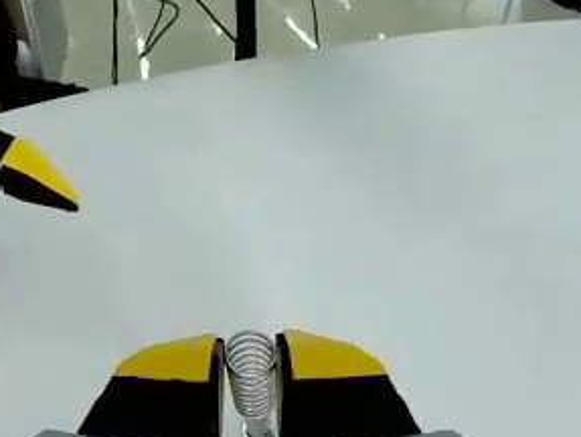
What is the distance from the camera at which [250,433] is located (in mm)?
197

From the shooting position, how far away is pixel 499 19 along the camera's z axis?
2720 millimetres

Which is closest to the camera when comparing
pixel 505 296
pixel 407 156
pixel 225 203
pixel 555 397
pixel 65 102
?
pixel 555 397

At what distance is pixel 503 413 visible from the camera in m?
0.207

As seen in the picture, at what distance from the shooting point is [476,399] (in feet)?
0.706

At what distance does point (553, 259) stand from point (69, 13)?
10.228 feet

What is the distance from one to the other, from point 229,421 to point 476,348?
0.488ft

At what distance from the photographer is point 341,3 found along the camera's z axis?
2.724 meters

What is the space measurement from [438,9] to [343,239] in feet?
10.167

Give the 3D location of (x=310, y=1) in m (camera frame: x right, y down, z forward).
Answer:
(0.173, -1.502, 2.712)

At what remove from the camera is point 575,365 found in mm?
223

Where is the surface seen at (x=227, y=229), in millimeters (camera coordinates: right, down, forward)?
(-43, 8, 298)

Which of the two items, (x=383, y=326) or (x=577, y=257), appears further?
(x=577, y=257)

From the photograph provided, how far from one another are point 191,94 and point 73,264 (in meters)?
0.225

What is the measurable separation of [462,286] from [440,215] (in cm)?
6.5

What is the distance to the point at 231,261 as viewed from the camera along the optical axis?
0.280 meters

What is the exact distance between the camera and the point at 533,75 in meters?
0.484

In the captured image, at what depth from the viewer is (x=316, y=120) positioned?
0.392 meters

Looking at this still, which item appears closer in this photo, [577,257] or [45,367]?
[45,367]

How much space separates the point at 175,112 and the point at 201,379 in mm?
348

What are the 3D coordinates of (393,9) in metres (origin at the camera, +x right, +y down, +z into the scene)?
(0.768, -1.438, 2.702)

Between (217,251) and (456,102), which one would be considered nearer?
(217,251)

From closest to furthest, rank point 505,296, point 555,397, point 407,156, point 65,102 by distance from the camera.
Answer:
point 555,397 < point 505,296 < point 407,156 < point 65,102
